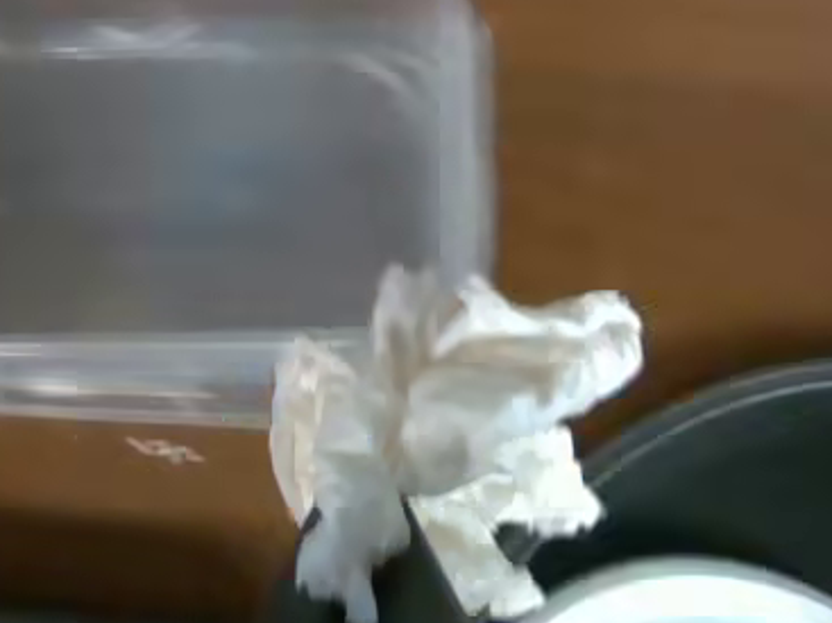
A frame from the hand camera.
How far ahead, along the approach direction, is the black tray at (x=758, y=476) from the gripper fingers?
I'd say 14.0 centimetres.
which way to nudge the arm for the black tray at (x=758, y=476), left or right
Right for the black tray at (x=758, y=476).
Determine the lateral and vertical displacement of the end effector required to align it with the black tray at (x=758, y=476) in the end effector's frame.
Go 14.5 centimetres to the right and 11.9 centimetres down.
